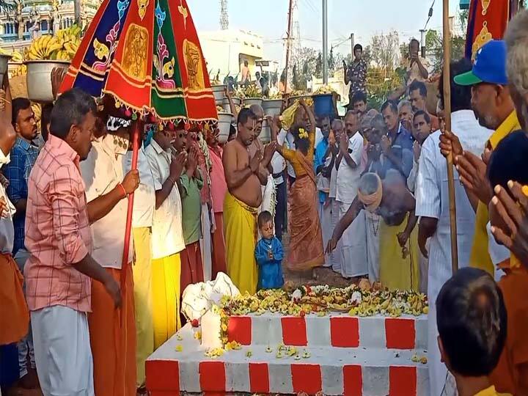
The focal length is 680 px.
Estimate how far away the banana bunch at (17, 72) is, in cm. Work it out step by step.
Edges: (8, 71), (26, 71)
Physical size ~ 28.0 cm
Size in the image = 26 - 8 = 18 px
Distance from the camera = focal length * physical size / size in the image = 680 * 28.0 / 18 = 1057.8 cm
